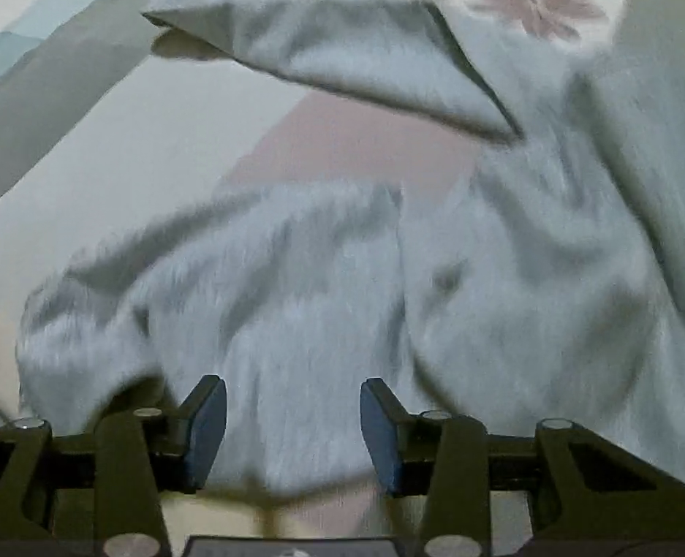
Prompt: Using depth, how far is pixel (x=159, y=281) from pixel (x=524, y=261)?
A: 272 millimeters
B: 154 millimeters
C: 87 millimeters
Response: B: 154 millimeters

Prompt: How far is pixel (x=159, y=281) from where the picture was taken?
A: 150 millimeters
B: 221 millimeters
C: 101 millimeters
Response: B: 221 millimeters

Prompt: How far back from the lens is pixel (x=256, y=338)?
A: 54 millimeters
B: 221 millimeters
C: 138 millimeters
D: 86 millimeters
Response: B: 221 millimeters

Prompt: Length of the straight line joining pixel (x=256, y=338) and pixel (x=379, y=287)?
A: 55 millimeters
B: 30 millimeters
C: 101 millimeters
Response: A: 55 millimeters

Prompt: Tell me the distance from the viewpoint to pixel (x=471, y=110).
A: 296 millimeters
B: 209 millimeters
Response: A: 296 millimeters

